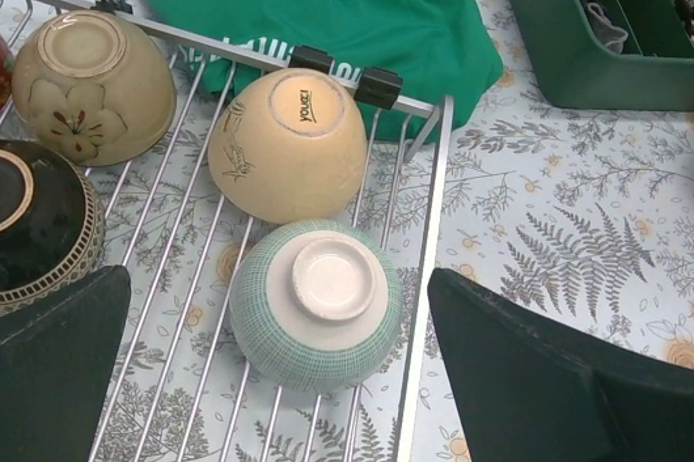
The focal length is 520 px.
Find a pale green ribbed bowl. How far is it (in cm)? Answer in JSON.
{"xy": [295, 364], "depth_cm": 28.8}
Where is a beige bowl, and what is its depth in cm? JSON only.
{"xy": [93, 89], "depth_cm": 31.4}
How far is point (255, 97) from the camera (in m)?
0.32
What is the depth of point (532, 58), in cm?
50.6
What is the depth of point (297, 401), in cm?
35.2
